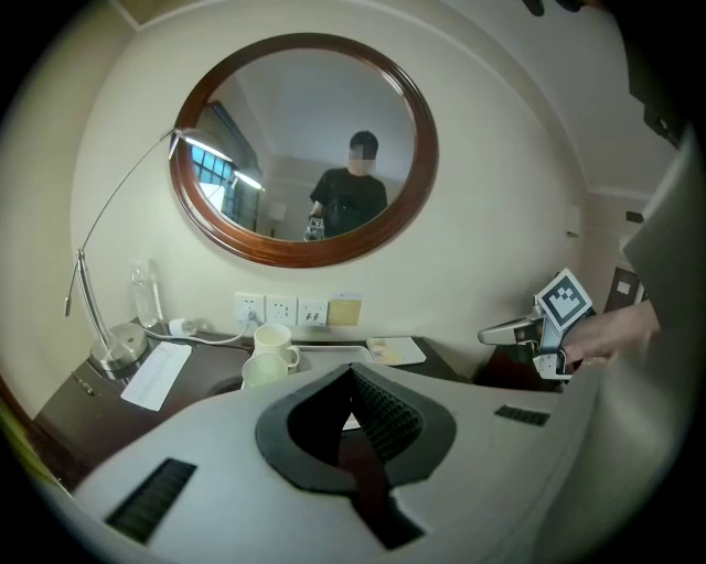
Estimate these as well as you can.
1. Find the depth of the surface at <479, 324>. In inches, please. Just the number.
28.7
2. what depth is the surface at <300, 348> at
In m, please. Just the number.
0.438
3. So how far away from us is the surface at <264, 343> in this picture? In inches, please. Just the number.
13.3
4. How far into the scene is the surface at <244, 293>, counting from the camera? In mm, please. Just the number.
439
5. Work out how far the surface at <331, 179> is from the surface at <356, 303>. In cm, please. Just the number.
37.3
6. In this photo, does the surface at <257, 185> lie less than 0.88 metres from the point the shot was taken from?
yep
